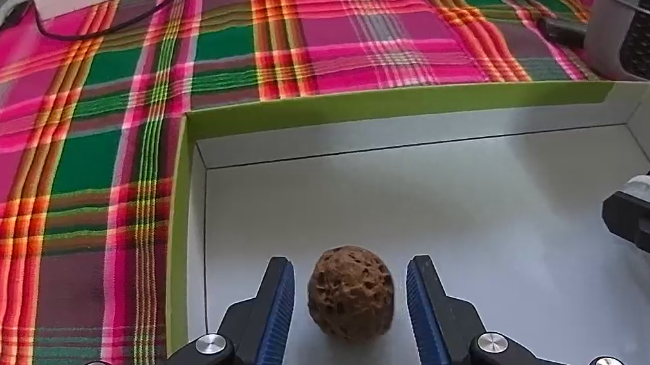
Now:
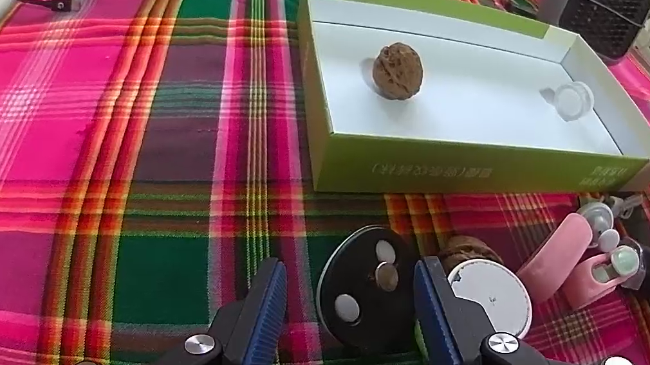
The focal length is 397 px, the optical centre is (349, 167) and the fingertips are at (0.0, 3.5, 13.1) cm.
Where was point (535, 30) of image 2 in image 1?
[589, 94]
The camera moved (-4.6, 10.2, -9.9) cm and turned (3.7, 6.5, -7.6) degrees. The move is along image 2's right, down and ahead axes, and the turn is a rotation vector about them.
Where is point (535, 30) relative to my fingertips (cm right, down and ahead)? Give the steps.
Match in image 1: (589, 94)
Lens distortion: too large to triangulate
Depth by eye: about 28.3 cm
Right of the camera: about 15.0 cm
Down from the camera: about -11.1 cm
From the fingertips = (right, down, depth) - fingertips = (15.0, -11.1, 28.3) - (0.0, 3.5, 13.1) = (15.0, -14.6, 15.2) cm
If I closed now, would that point be between the fingertips? no
